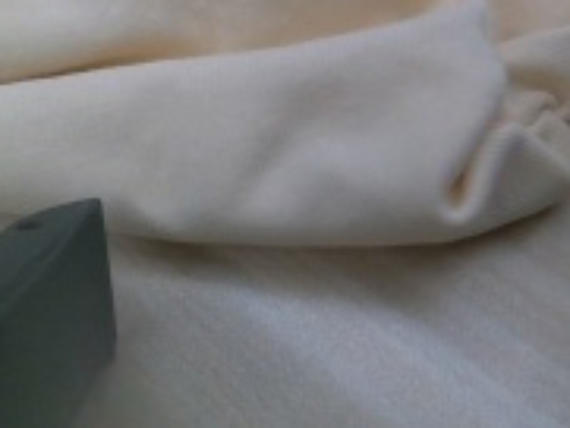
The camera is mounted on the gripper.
Operator: Estimate depth: the spot at pixel column 448, row 95. (in inches)
Robot: 3.6
Operator: From the camera, how far is the spot at pixel column 373, row 357? (in inches)
Robot: 3.9
Operator: How far are the spot at pixel column 448, row 95 and the spot at pixel column 206, row 272 from each other? (in inches)
Robot: 1.8
